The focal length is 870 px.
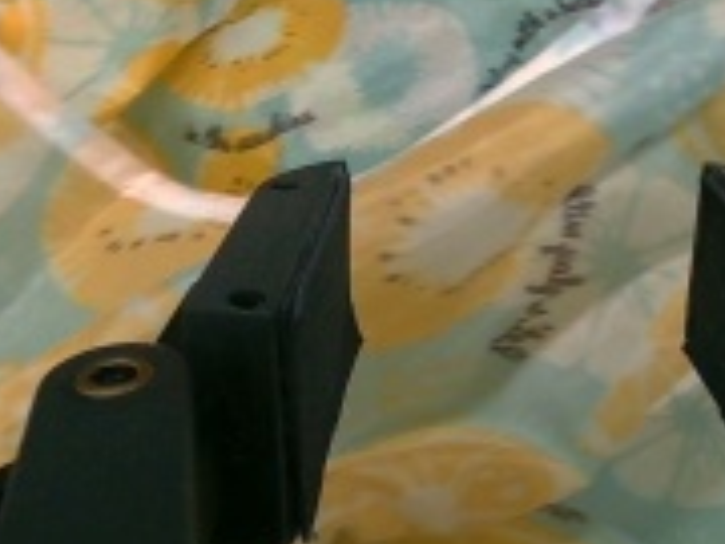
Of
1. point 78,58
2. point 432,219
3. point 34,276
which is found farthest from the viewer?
point 78,58

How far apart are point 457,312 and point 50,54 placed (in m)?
0.10

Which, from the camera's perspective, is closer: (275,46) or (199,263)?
(199,263)

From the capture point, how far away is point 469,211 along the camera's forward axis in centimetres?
13.5

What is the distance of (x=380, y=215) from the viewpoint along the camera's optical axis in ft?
0.44

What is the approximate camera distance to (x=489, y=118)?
0.456 feet

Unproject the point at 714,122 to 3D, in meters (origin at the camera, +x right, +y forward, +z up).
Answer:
(0.060, 0.141, 0.025)

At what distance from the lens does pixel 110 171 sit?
156 mm

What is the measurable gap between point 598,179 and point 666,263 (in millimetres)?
18

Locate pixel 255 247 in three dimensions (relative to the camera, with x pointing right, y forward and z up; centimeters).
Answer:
(-1.0, 9.0, 0.3)

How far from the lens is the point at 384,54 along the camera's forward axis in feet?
0.65

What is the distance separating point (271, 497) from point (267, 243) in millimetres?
25

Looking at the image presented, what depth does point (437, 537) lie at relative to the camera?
0.447ft

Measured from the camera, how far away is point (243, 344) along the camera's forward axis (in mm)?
79

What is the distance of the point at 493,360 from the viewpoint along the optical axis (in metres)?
0.14

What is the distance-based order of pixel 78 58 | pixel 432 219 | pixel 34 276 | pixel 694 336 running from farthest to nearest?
pixel 78 58 > pixel 34 276 > pixel 432 219 > pixel 694 336

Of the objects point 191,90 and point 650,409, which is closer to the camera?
point 650,409

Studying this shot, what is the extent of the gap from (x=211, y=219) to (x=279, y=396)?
3.05 inches

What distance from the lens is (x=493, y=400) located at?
137 mm

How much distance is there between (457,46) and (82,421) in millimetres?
146

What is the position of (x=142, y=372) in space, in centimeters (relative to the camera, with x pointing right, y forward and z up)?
(-1.8, 7.7, -0.8)

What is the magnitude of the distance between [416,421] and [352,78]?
0.294 feet

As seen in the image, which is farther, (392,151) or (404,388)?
(392,151)
